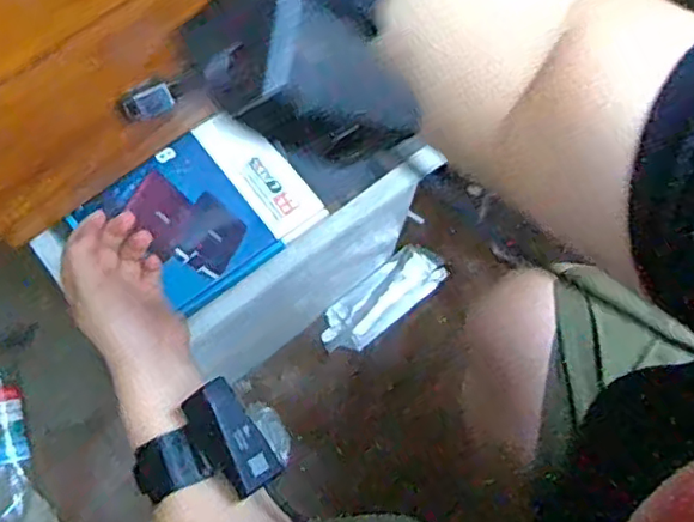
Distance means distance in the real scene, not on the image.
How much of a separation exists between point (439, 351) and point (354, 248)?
6.73 inches

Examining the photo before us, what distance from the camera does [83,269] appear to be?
1.503ft

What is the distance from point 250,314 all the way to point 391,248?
0.196 meters

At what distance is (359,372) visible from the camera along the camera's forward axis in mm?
884

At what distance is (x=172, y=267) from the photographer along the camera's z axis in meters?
0.577

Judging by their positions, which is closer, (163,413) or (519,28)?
(519,28)

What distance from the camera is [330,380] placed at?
2.882 feet

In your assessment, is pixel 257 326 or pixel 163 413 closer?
pixel 163 413

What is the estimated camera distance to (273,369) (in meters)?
0.865

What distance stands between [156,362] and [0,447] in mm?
457

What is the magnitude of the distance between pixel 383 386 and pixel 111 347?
1.576ft

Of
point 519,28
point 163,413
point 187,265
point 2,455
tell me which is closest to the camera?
point 519,28

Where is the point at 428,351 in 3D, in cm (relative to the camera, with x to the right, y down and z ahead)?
(10.5, 11.6, 89.9)

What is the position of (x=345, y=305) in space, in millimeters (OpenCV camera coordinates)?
(-2, 57, 887)

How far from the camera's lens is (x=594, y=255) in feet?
0.888

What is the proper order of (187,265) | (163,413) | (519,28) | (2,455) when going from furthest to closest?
(2,455) → (187,265) → (163,413) → (519,28)

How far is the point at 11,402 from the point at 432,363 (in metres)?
0.511

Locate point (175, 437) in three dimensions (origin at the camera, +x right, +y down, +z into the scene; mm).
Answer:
(-109, 112, 447)

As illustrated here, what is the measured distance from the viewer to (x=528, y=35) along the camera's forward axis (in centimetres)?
24.0

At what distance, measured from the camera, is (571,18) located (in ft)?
0.775

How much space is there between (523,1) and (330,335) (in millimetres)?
677

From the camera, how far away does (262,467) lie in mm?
422
